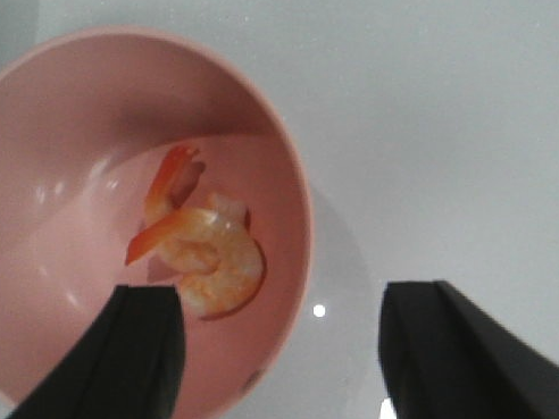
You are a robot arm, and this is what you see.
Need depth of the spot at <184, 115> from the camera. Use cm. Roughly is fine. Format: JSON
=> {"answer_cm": 22}
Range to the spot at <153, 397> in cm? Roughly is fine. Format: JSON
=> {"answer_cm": 9}
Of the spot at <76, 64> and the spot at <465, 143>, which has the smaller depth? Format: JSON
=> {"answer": "spot at <76, 64>"}
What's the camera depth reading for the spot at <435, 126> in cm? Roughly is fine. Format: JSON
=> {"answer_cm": 23}
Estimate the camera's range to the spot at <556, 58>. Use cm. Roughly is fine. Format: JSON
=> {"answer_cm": 22}
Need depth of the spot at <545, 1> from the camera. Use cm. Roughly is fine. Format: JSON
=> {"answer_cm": 22}
